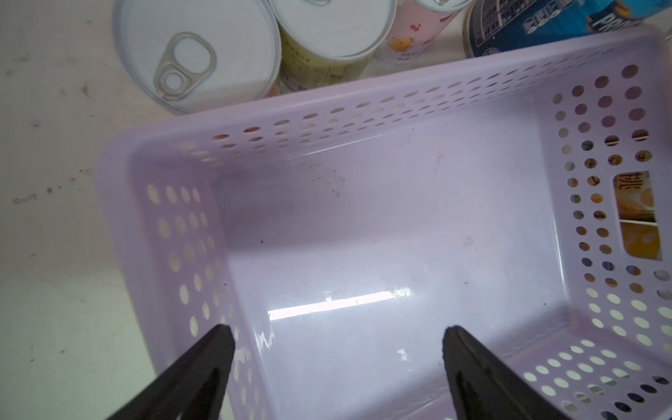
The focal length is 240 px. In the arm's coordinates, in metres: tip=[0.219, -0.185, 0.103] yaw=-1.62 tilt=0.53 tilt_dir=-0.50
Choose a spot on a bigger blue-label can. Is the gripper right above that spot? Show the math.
Bigger blue-label can: at (505, 25)
Going straight down, the gripper lands at: (307, 275)
Offset right in the picture ≈ 0.150 m
Offset up in the picture ≈ 0.184 m
Picture right, in the arm's axes = (cos(yaw), sin(yaw)) = (cos(-1.62), sin(-1.62)) = (-0.049, -0.999)
Picture up, in the arm's axes = (-sin(yaw), cos(yaw)) = (0.999, -0.049)
Move = offset right × picture right + offset up × picture up = 0.150 × (-0.049, -0.999) + 0.184 × (0.999, -0.049) = (0.176, -0.159) m
Target = tip + move = (0.219, -0.185) + (0.176, -0.159) = (0.395, -0.344) m
Length of the move = √(0.176² + (-0.159)²) = 0.237 m
Lined up (within 0.02 m)? 0.237 ≥ 0.02, so no
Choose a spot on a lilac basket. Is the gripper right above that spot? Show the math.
Lilac basket: at (341, 219)
Going straight down, the gripper lands at: (307, 275)
Offset right in the picture ≈ 0.028 m
Offset up in the picture ≈ 0.041 m
Picture right, in the arm's axes = (cos(yaw), sin(yaw)) = (cos(-1.62), sin(-1.62)) = (-0.049, -0.999)
Picture up, in the arm's axes = (-sin(yaw), cos(yaw)) = (0.999, -0.049)
Move = offset right × picture right + offset up × picture up = 0.028 × (-0.049, -0.999) + 0.041 × (0.999, -0.049) = (0.040, -0.030) m
Target = tip + move = (0.219, -0.185) + (0.040, -0.030) = (0.259, -0.215) m
Length of the move = √(0.040² + (-0.030)²) = 0.050 m
Lined up (within 0.02 m)? 0.050 ≥ 0.02, so no
